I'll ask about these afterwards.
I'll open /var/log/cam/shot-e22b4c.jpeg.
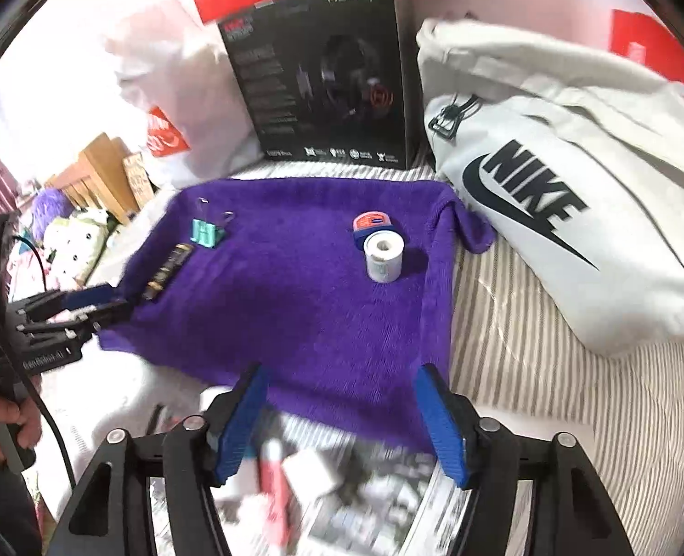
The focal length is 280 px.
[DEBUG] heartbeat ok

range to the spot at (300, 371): 0.194 metres
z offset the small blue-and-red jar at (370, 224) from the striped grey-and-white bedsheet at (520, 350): 0.063 metres
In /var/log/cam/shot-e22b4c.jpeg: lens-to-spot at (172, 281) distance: 0.274 metres
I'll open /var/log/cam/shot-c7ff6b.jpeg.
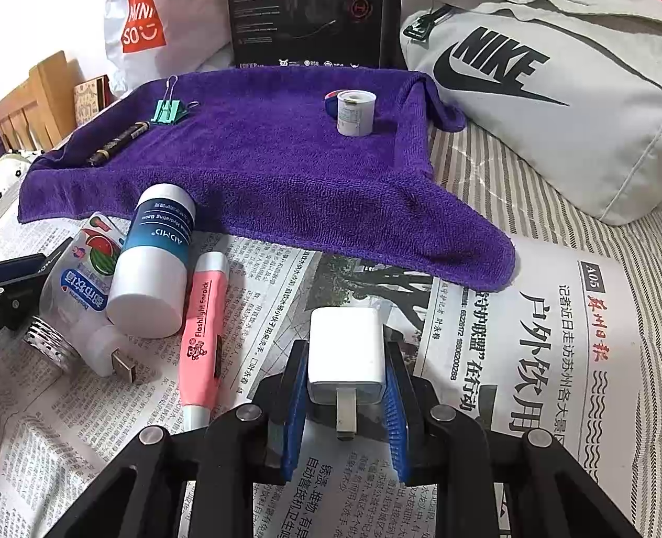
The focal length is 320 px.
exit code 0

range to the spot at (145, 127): 0.274 metres
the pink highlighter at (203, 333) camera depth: 0.123 metres
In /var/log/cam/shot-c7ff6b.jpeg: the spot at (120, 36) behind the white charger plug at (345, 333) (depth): 0.188 metres
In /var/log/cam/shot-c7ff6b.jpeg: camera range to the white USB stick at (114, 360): 0.113 metres
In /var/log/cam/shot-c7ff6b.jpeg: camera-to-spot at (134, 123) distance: 0.295 metres
